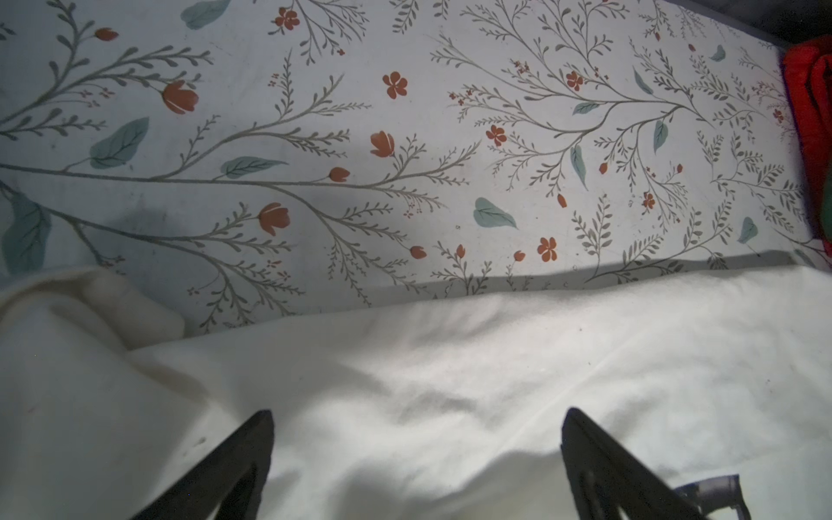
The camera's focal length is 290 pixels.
The white cloth located at (417, 399) lies roughly 63 millimeters from the fingertips.
The fabric located at (287, 157) lies roughly 142 millimeters from the fingertips.
